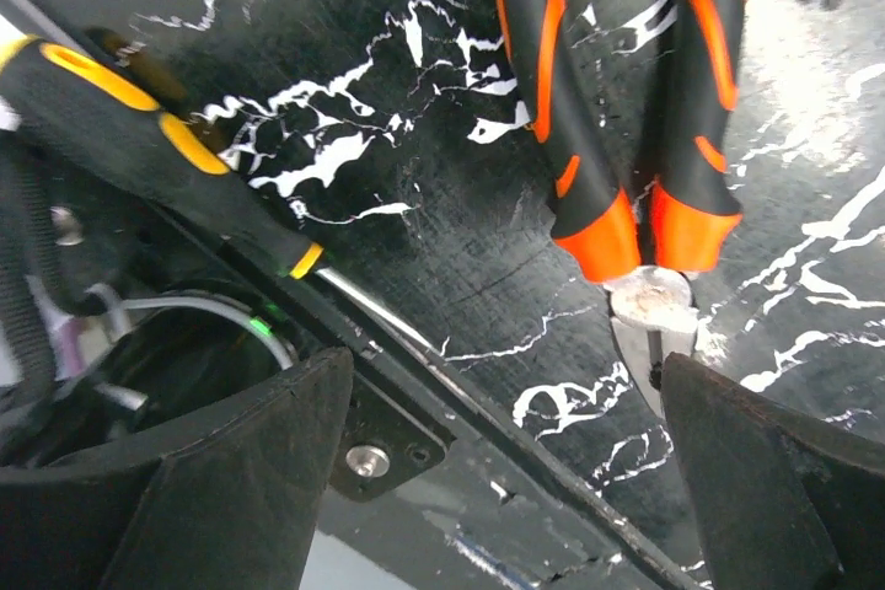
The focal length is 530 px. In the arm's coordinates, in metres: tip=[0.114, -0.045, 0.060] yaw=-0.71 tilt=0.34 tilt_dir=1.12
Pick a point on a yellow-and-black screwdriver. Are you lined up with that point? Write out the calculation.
Yellow-and-black screwdriver: at (92, 117)
Going straight down, the gripper lands at: (517, 279)
Gap right in the picture ≈ -0.123 m
Gap up in the picture ≈ 0.059 m
Picture right, in the arm's axes = (cos(yaw), sin(yaw)) = (cos(-0.71), sin(-0.71)) = (0.758, -0.652)
Picture up, in the arm's axes = (-sin(yaw), cos(yaw)) = (0.652, 0.758)
Move = gap right * picture right + gap up * picture up = -0.123 * (0.758, -0.652) + 0.059 * (0.652, 0.758) = (-0.055, 0.125) m
New position = tip + move = (0.114, -0.045) + (-0.055, 0.125) = (0.059, 0.080) m
Distance to move = sqrt((-0.055)^2 + 0.125^2) = 0.137 m
Lined up (within 0.02 m)? 0.137 >= 0.02, so no
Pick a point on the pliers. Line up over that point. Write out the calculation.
Pliers: at (696, 209)
Going straight down, the gripper lands at: (517, 279)
Gap right in the picture ≈ 0.052 m
Gap up in the picture ≈ 0.038 m
Picture right, in the arm's axes = (cos(yaw), sin(yaw)) = (cos(-0.71), sin(-0.71)) = (0.758, -0.652)
Picture up, in the arm's axes = (-sin(yaw), cos(yaw)) = (0.652, 0.758)
Move = gap right * picture right + gap up * picture up = 0.052 * (0.758, -0.652) + 0.038 * (0.652, 0.758) = (0.064, -0.005) m
New position = tip + move = (0.114, -0.045) + (0.064, -0.005) = (0.178, -0.050) m
Distance to move = sqrt(0.064^2 + (-0.005)^2) = 0.064 m
Already lined up (within 0.02 m)? 0.064 >= 0.02, so no
